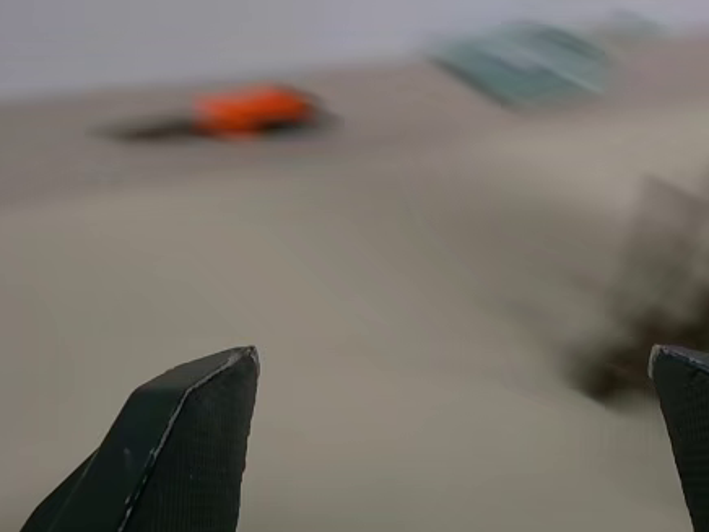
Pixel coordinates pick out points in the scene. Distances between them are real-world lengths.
[INFO] the spot at (178, 454) to the spot at (156, 477) straight line: 0.5 centimeters
[INFO] the spot at (208, 531) camera range: 7.9 centimeters
[INFO] the spot at (156, 477) z-depth: 6.6 centimeters
[INFO] the spot at (33, 521) depth estimate: 6.2 centimeters
[INFO] the spot at (165, 498) ↔ the spot at (233, 497) distance: 2.5 centimeters
[INFO] closest to lens, the spot at (165, 498) or the spot at (233, 497): the spot at (165, 498)
[INFO] distance from camera to the spot at (178, 454): 7.1 centimeters
